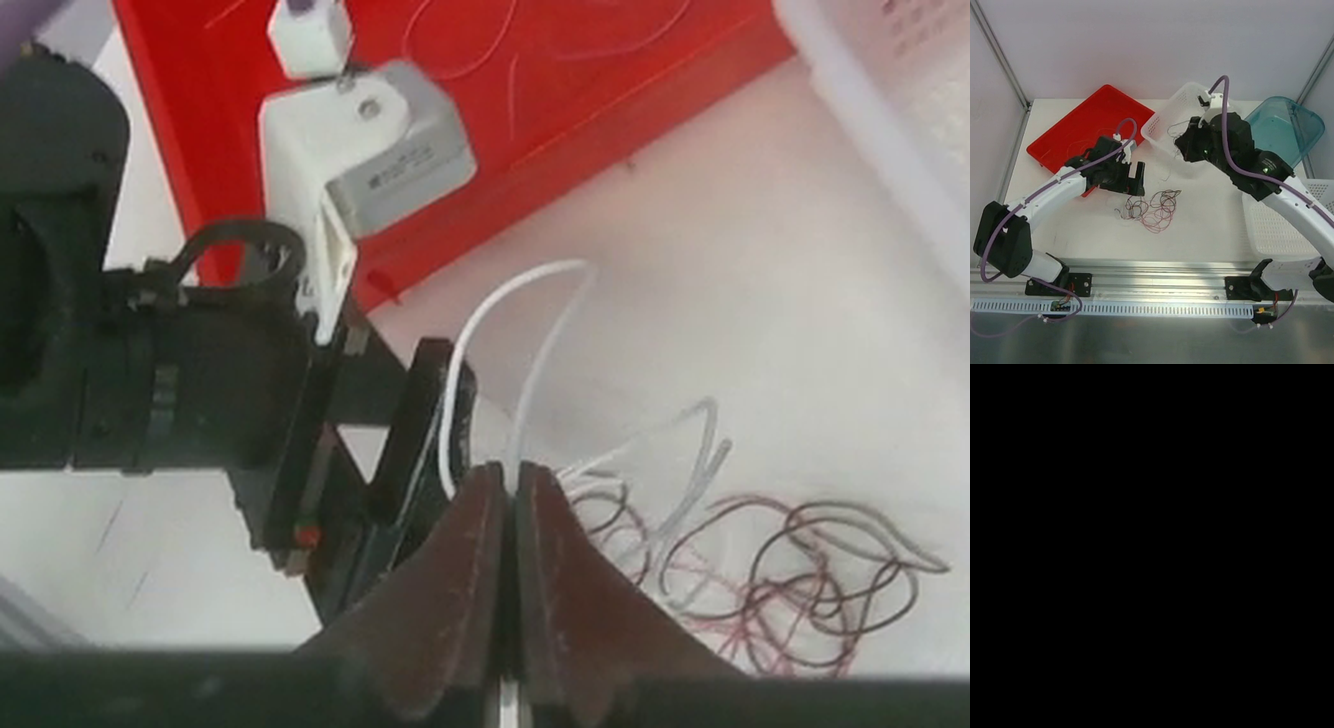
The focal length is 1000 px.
Input: the depth at the spot at 475,586 (mm)?
Output: approximately 96 mm
Input: Depth to the spot at 733,509, please. Measure in mm.
Output: approximately 456 mm
Input: How far away from the viewer does the spot at 930,121 sit (mm)?
Output: approximately 471 mm
Input: How far into the scene is the spot at 499,423, counting from the camera (mm)?
Output: approximately 517 mm
Input: Kindly provide the distance between the spot at 802,314 and the spot at 499,423. Measure in mm.
Output: approximately 162 mm
Input: The spot at 802,314: less than 800 mm from camera? (yes/no)
Output: yes
